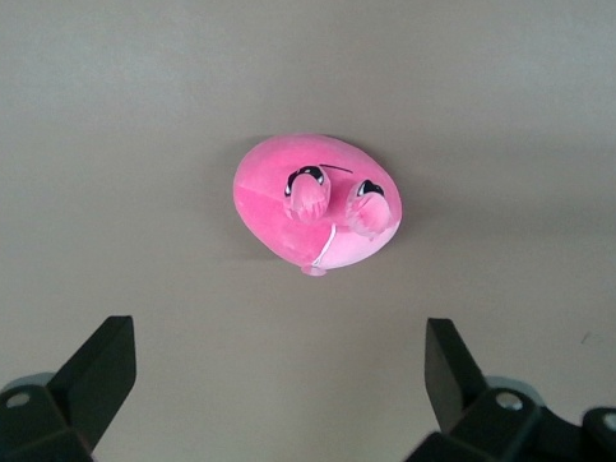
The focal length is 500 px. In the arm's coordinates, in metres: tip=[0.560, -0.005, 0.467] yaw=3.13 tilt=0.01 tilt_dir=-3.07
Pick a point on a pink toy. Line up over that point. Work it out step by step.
Pink toy: at (314, 197)
Where the gripper would land: (296, 199)
Error right in the picture ≈ 0.017 m
Error up in the picture ≈ 0.002 m
Picture right, in the arm's axes = (cos(yaw), sin(yaw)) = (cos(3.13), sin(3.13)) = (-1.000, 0.012)
Picture up, in the arm's axes = (-sin(yaw), cos(yaw)) = (-0.012, -1.000)
Move = error right × picture right + error up × picture up = 0.017 × (-1.000, 0.012) + 0.002 × (-0.012, -1.000) = (-0.017, -0.002) m
Goal = tip + move = (0.560, -0.005) + (-0.017, -0.002) = (0.543, -0.007) m
Length of the move = √((-0.017)² + (-0.002)²) = 0.017 m
Lined up before moving (within 0.02 m)? 0.017 < 0.02, so yes
